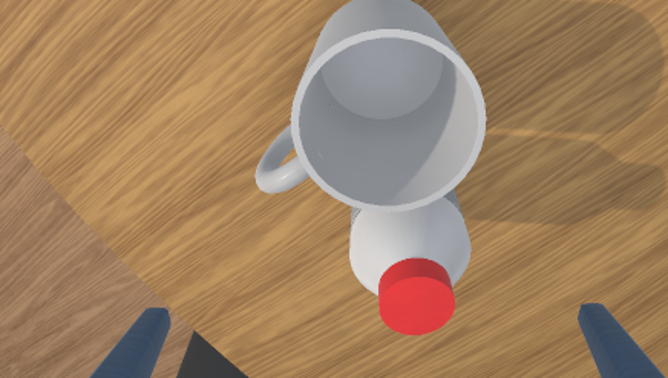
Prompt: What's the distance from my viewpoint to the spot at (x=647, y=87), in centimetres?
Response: Close to 28.9 centimetres.

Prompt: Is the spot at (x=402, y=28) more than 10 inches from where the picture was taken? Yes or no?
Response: no

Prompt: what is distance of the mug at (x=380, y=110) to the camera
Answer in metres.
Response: Somewhere near 0.301 metres.

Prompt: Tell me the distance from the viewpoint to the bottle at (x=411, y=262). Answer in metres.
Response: Somewhere near 0.215 metres.

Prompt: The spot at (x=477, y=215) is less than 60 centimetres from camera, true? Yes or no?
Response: yes

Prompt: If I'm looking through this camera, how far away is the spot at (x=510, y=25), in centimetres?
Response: Maybe 27.9 centimetres.

